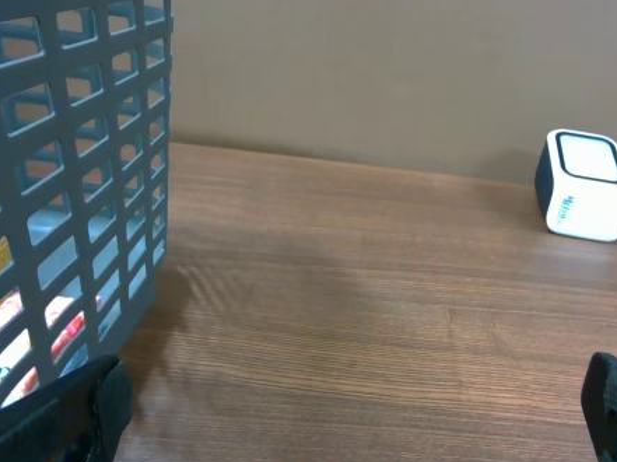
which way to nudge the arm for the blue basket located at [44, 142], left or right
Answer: left
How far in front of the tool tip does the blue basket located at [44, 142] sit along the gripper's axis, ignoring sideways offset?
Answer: 8.4 centimeters
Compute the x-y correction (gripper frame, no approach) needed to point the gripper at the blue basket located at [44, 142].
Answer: 11.1 centimeters left, 2.6 centimeters up
